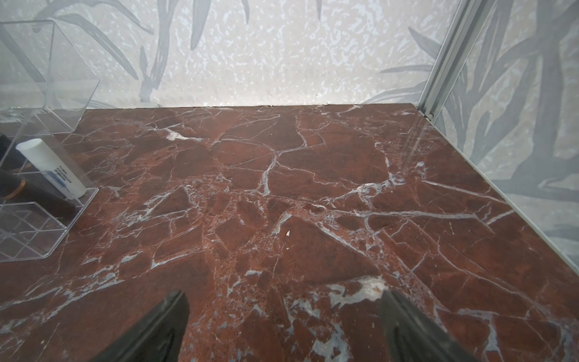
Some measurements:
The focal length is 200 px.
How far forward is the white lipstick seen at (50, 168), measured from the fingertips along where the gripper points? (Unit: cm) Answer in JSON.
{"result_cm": 13.2}

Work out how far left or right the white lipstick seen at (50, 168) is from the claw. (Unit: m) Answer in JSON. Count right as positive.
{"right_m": -0.244}

